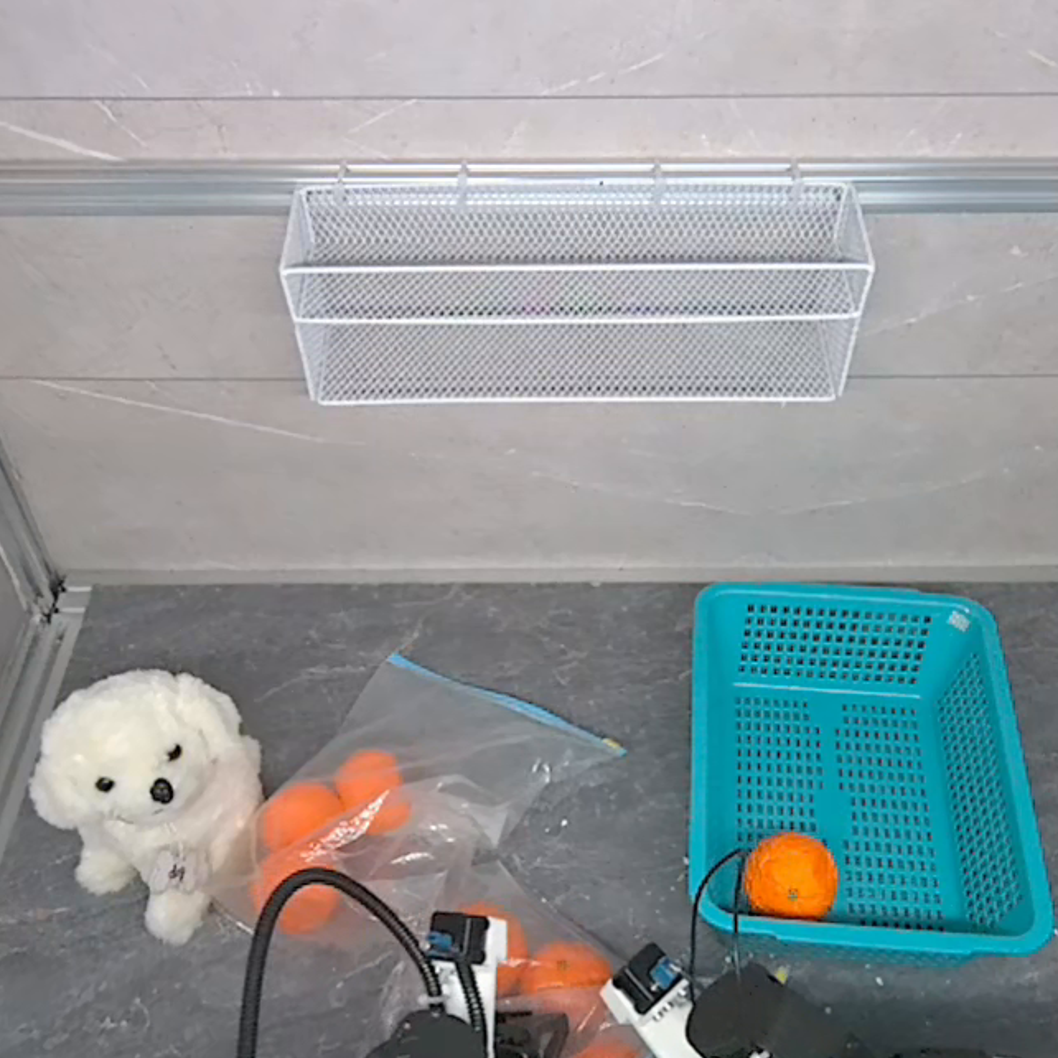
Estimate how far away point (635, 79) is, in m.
0.88
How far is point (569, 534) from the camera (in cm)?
122.8
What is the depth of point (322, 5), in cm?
84.1
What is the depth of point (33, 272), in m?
1.01
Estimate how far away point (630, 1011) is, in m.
0.76
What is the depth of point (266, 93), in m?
0.89
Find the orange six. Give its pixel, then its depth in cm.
(361, 777), 100.6 cm
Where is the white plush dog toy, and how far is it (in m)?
(159, 775), 0.861 m
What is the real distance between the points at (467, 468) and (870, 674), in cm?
43.1
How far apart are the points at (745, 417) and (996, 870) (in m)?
0.46
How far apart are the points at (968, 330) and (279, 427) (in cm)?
63.0
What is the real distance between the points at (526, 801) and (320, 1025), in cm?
23.5
